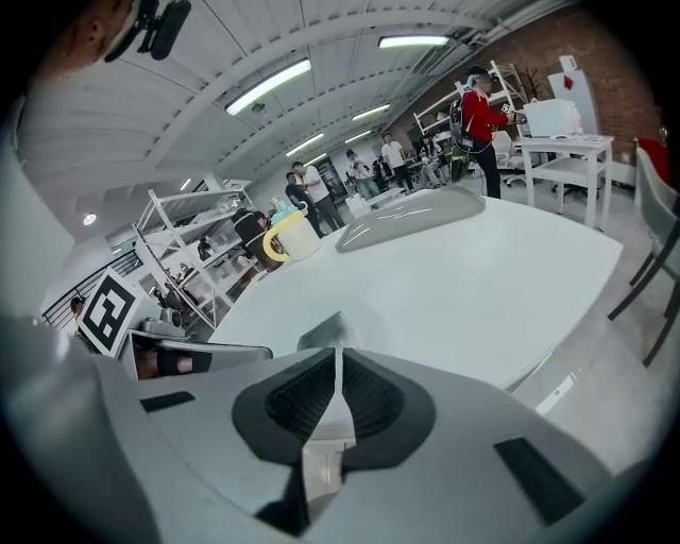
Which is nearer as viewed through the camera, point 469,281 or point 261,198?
point 469,281

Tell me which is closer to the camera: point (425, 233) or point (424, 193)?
point (425, 233)

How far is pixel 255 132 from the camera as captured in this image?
8.391 feet

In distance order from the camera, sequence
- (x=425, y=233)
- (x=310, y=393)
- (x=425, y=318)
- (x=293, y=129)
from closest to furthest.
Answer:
(x=310, y=393)
(x=425, y=318)
(x=425, y=233)
(x=293, y=129)

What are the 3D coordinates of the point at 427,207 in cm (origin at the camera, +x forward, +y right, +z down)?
(37.3, 22.8, -15.7)

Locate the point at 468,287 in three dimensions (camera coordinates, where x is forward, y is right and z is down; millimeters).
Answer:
(148, 141, 21)

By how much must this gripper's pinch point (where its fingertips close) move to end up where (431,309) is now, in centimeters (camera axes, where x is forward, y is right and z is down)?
(4.6, 10.4, -0.9)

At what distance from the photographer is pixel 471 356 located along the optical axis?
97 millimetres

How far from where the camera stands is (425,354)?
12.0cm

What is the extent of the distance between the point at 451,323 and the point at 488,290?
5.7cm

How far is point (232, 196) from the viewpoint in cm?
254.3

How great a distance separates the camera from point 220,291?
1.512 metres

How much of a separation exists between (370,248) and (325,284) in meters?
0.125

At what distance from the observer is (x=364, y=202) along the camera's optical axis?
2.661 m

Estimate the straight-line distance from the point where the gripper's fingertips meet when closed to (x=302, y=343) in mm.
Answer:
73

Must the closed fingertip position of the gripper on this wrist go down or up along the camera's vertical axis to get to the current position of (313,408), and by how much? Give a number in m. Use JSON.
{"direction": "down", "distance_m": 0.030}

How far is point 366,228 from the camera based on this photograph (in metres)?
0.448

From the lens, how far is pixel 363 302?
214 mm

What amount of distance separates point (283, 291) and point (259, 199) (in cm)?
542.8

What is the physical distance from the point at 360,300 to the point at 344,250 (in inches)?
7.66

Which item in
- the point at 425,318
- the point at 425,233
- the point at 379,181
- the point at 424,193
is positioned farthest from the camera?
the point at 379,181

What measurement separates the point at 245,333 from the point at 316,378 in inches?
11.44

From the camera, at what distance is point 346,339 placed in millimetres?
150

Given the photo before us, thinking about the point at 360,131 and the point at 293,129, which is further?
the point at 360,131

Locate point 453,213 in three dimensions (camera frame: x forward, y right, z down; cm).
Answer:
(28.3, 23.5, -11.4)

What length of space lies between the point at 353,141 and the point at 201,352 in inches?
254.51

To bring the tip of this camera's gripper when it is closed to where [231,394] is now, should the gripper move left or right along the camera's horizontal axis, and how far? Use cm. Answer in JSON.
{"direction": "left", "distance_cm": 3.5}
